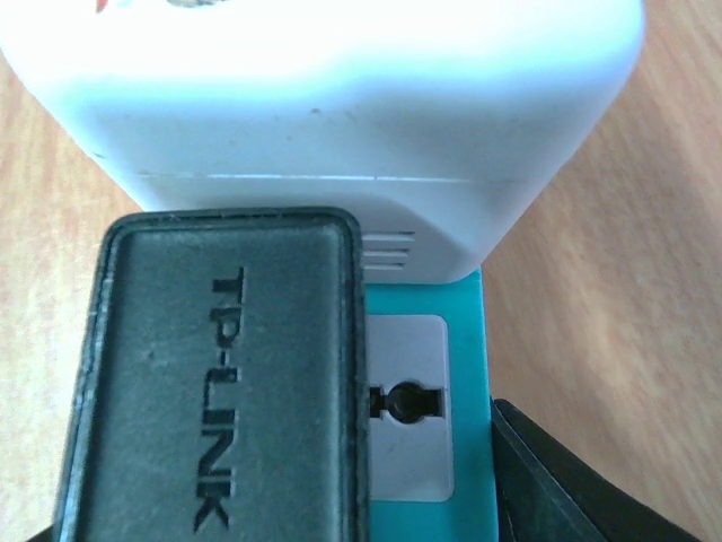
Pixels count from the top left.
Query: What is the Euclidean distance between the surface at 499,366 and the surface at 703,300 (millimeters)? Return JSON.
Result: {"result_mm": 57}
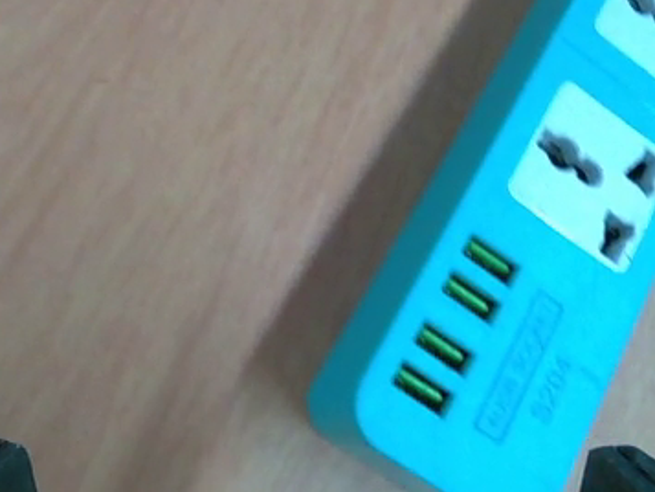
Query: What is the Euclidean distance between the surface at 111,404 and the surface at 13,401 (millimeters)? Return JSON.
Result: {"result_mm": 20}
